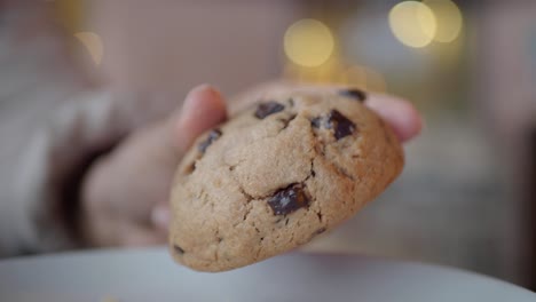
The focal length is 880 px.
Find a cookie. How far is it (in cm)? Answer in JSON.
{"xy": [280, 177], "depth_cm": 28.4}
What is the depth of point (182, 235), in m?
0.30
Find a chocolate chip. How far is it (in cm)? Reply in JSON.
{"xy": [289, 199], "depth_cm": 28.1}
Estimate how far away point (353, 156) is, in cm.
28.9
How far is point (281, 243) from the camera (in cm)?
28.1
